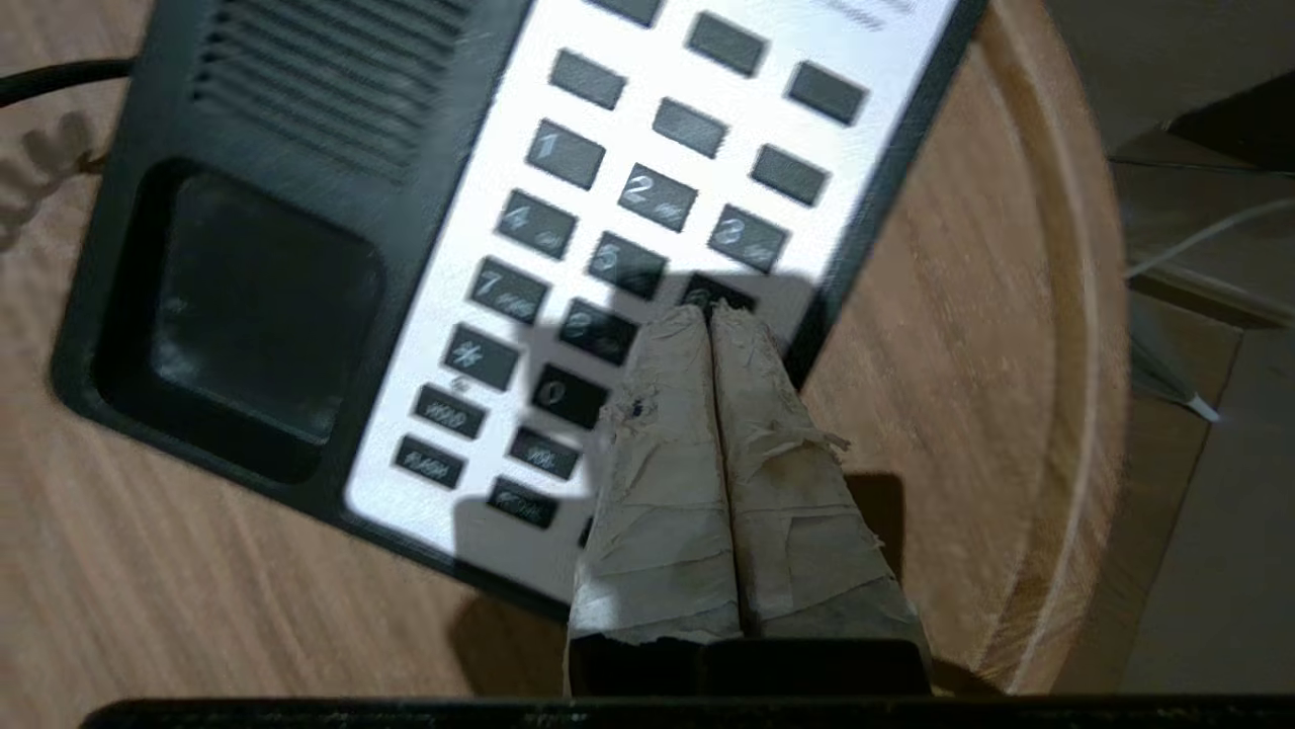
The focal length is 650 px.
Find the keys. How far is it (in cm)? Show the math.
Position in the image: (606, 259)
Opposite edges: (595, 251), (659, 280)
Size in the image = √((659 − 595)² + (280 − 251)²) = 70 px
True size ≈ 1.4 cm
Distance = focal length × true size / size in the image = 650 × 1.4 / 70 = 13.0 cm
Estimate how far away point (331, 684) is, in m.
0.177
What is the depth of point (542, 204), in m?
0.132
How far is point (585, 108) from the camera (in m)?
0.130
